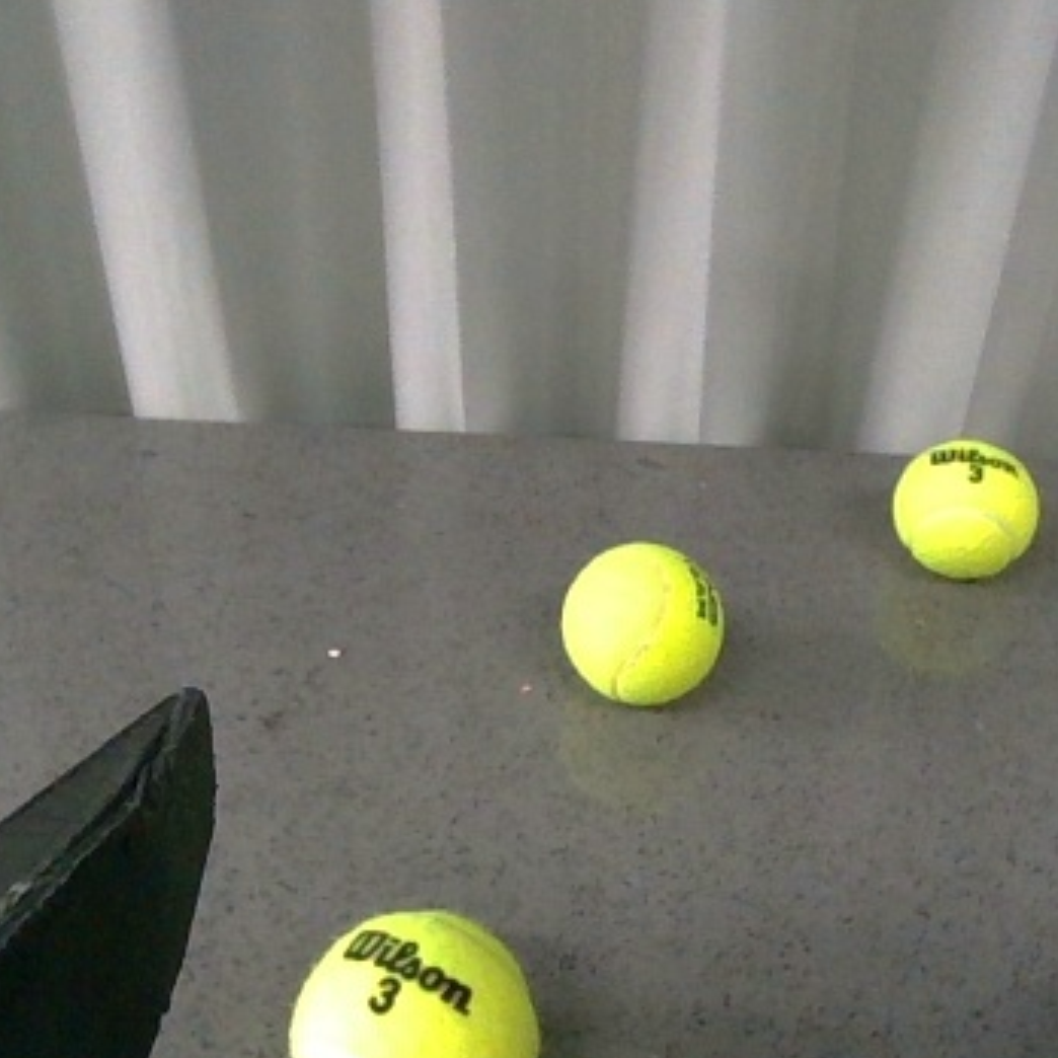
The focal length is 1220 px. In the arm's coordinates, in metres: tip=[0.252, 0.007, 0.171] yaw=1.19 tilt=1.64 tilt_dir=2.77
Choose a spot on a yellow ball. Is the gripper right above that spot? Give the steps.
Yellow ball: pixel (418, 1035)
Spot straight below the gripper: below the image
Offset right in the image ≈ -0.048 m
Offset up in the image ≈ 0.137 m
Image right, in the arm's axes = (cos(yaw), sin(yaw)) = (cos(1.19), sin(1.19)) = (0.372, 0.928)
Image up, in the arm's axes = (-sin(yaw), cos(yaw)) = (-0.928, 0.372)
Move = offset right · image right + offset up · image up = -0.048 · (0.372, 0.928) + 0.137 · (-0.928, 0.372) = (-0.145, 0.006) m
Target = tip + move = (0.252, 0.007) + (-0.145, 0.006) = (0.107, 0.013) m
Length of the move = √((-0.145)² + 0.006²) = 0.145 m
Lined up (within 0.02 m)? 0.145 ≥ 0.02, so no
